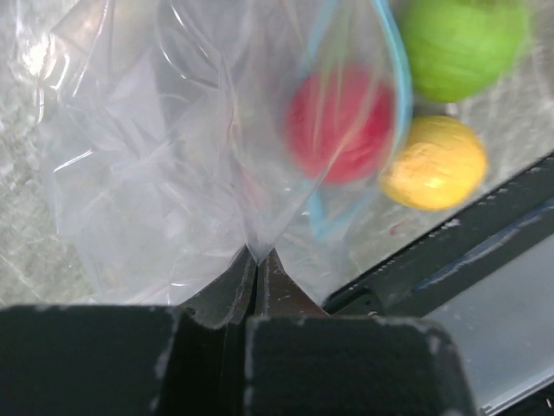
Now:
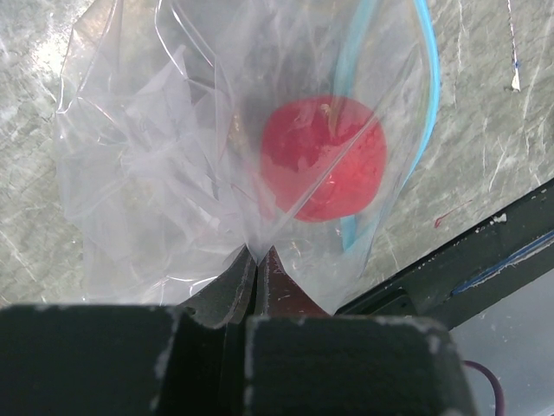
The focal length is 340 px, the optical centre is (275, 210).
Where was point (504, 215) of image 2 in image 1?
[455, 220]
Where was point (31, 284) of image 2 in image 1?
[37, 302]
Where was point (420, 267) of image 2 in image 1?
[381, 269]
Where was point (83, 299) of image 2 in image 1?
hidden
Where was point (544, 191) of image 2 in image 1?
[490, 197]
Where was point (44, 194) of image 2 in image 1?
[41, 230]
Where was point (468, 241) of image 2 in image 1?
[424, 244]
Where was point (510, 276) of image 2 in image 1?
[467, 272]
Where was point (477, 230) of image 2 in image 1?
[431, 235]
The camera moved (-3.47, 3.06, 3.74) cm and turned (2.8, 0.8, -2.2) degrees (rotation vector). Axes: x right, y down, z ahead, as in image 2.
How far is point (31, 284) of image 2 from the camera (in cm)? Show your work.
Same point in image 1: (37, 302)
Lens distortion: small
With the camera's turn undone = (37, 302) rotated by (-2.8, -0.8, 2.2) degrees = (23, 312)
Disparity in y = 312 − 284 = 28 px
Pixels from centre = 312 − 210 = 102 px
Depth = (focal length × move down − pixels from centre × move ahead) / disparity = (340 × 3.06 − 102 × 3.74) / 28 = (1040.4 − 381.48) / 28 = 658.92 / 28 = 23.5 cm
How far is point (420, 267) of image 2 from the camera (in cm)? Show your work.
Same point in image 1: (381, 269)
Lens distortion: small
With the camera's turn undone = (381, 269) rotated by (-2.8, -0.8, 2.2) degrees = (374, 290)
Disparity in x = 374 − 420 = -46 px
Pixels from centre = 374 − 275 = 99 px
Depth = (focal length × move right − pixels from centre × move ahead) / disparity = (340 × (-3.47) − 99 × 3.74) / (-46) = (-1179.8 − 370.26) / (-46) = -1550.06 / (-46) = 33.7 cm
